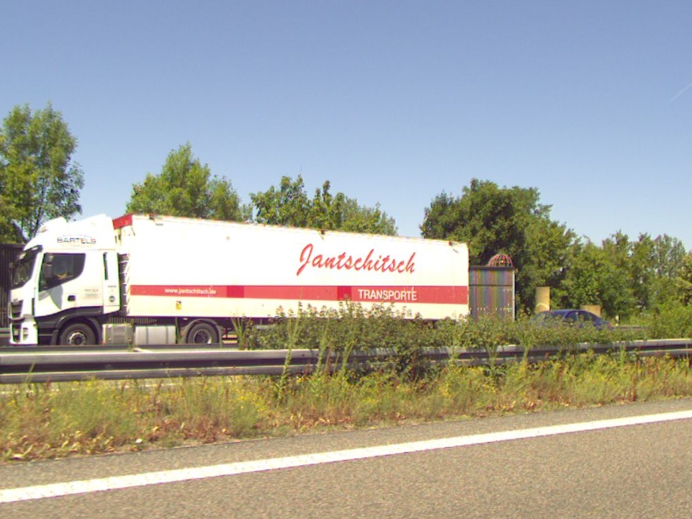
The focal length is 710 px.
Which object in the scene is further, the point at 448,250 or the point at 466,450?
the point at 448,250

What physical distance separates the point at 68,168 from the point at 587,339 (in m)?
25.7

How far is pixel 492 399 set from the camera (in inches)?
394

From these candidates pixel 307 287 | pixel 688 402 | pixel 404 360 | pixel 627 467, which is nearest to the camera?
pixel 627 467

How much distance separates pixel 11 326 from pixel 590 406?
2026 centimetres

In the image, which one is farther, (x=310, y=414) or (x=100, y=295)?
(x=100, y=295)

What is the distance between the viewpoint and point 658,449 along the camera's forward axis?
23.9 ft

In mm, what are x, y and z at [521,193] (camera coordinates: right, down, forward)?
(13309, -4790, 57159)

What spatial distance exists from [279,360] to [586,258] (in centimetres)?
4816

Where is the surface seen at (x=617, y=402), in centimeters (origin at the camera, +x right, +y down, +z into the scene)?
(372, 192, 1031)

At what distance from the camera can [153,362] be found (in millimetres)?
7965

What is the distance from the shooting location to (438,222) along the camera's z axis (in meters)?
47.1

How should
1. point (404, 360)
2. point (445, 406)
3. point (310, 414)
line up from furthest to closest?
point (404, 360) > point (445, 406) > point (310, 414)

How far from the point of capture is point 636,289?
58.4 m

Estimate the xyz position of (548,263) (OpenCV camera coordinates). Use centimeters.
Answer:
(1366, 29, 5070)

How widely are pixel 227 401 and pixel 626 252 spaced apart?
180 feet

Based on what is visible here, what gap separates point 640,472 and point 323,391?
11.2 feet

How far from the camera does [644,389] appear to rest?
1165 cm

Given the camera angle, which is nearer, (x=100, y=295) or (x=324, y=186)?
(x=100, y=295)

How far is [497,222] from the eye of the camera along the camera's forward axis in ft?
151

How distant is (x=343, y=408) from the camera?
880 centimetres

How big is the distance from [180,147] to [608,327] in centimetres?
2210

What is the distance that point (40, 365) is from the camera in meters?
7.19
